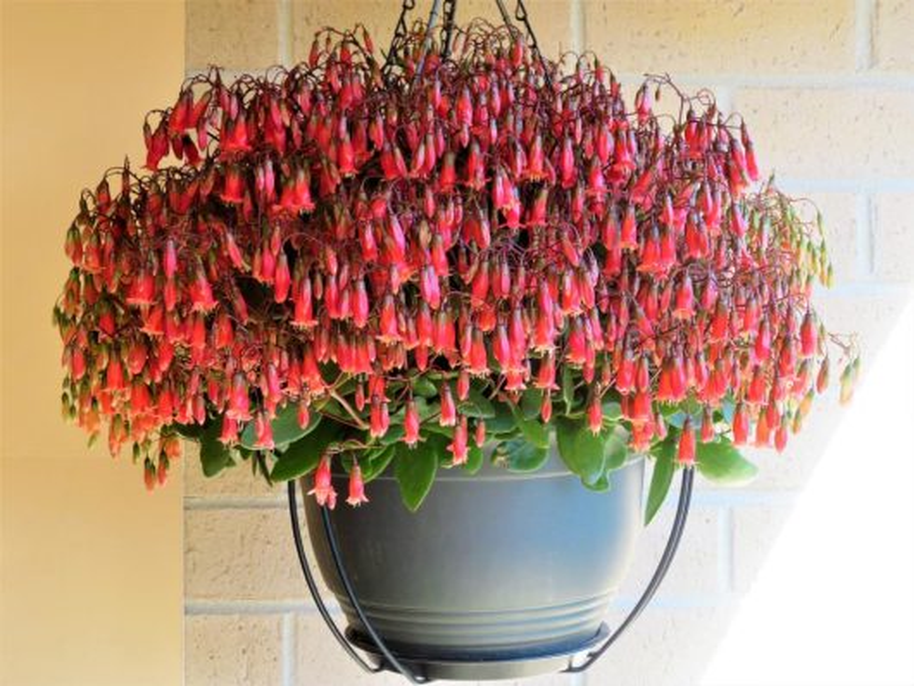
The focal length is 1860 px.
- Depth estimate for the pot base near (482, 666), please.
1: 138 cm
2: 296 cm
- 1
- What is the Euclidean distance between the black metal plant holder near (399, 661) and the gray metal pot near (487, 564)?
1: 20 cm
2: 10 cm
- 2
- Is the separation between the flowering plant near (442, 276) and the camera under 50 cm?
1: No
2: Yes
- 1
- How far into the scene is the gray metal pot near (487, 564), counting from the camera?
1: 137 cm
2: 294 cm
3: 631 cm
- 1
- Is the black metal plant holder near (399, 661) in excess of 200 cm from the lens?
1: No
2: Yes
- 1
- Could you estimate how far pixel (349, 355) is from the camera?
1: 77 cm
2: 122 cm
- 2
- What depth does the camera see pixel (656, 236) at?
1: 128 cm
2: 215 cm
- 1
